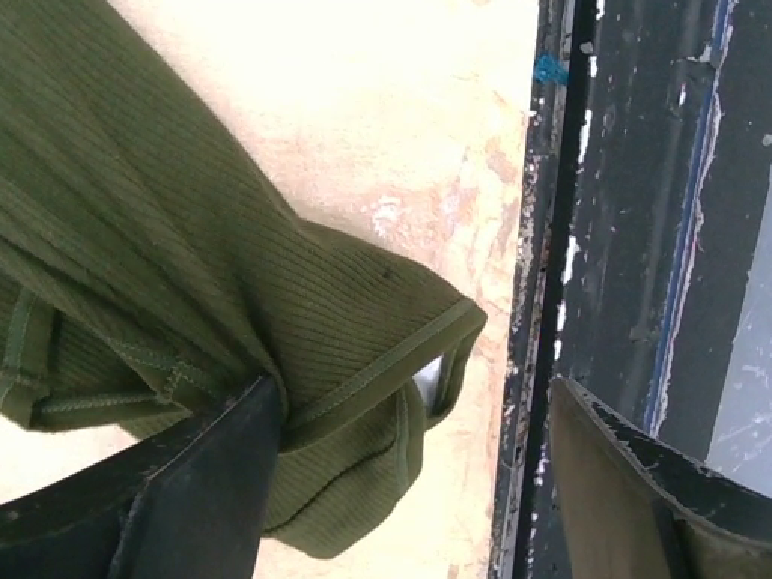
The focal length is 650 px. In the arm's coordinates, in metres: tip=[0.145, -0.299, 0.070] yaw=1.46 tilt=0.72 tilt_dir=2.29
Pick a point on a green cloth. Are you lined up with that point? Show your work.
Green cloth: pixel (38, 190)
Where the gripper would land if lowered vertically: (366, 347)
Offset right in the image ≈ -0.067 m
Offset up in the image ≈ 0.044 m
Image right, in the arm's axes = (cos(yaw), sin(yaw)) = (cos(1.46), sin(1.46)) = (0.111, 0.994)
Image up, in the arm's axes = (-sin(yaw), cos(yaw)) = (-0.994, 0.111)
Move = offset right × image right + offset up × image up = -0.067 × (0.111, 0.994) + 0.044 × (-0.994, 0.111) = (-0.051, -0.062) m
New position = tip + move = (0.145, -0.299) + (-0.051, -0.062) = (0.094, -0.361) m
Distance to move = √((-0.051)² + (-0.062)²) = 0.080 m
Lined up (within 0.02 m)? 0.080 ≥ 0.02, so no
